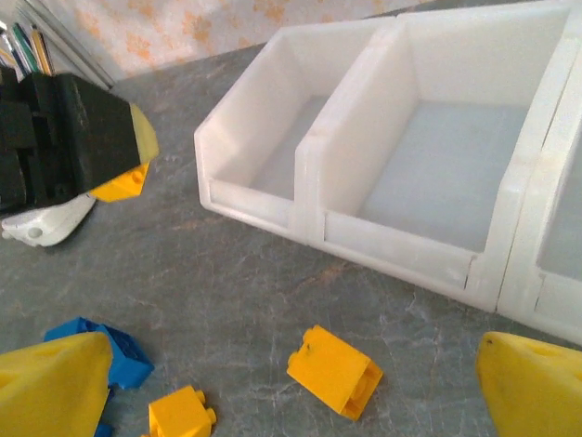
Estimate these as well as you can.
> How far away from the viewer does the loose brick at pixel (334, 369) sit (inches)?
7.7 inches.
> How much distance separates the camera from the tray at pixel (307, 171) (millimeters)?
Estimated at 235 millimeters.
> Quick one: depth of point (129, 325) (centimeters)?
Its depth is about 32.3 centimeters.
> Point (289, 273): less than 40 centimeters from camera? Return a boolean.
true
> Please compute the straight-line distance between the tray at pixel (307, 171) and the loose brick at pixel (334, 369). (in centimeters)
The distance is about 11.9 centimeters.
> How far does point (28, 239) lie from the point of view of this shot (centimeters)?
Depth: 42.6 centimeters.
